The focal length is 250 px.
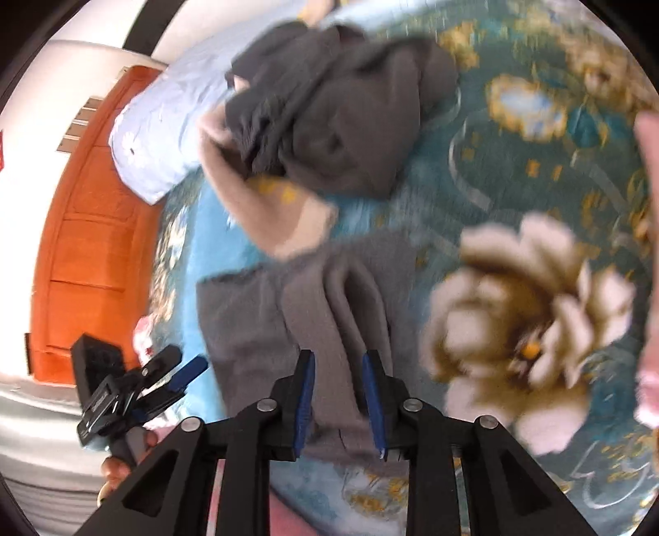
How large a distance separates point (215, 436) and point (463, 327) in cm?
15.6

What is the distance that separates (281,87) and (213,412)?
518mm

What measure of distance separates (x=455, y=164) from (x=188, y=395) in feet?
2.032

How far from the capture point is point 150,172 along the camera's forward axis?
685mm

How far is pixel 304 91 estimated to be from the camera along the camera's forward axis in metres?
0.224

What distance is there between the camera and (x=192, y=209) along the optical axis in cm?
58.6

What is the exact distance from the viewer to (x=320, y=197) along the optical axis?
10.26 inches

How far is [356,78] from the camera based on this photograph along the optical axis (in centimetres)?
19.6

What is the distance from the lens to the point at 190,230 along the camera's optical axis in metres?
0.561

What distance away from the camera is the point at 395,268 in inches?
7.44

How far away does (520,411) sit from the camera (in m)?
0.117

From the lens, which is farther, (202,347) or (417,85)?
(202,347)

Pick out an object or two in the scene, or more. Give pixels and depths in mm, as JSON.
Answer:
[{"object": "beige garment", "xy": [268, 210], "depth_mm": 298}]

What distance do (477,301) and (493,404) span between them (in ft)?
0.235

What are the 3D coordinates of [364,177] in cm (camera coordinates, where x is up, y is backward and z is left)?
(9.9, -20.7, -2.7)

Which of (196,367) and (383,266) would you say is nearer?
(383,266)

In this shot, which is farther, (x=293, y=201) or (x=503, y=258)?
(x=293, y=201)

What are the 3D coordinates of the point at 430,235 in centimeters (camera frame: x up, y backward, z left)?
(4.1, -18.1, -7.4)
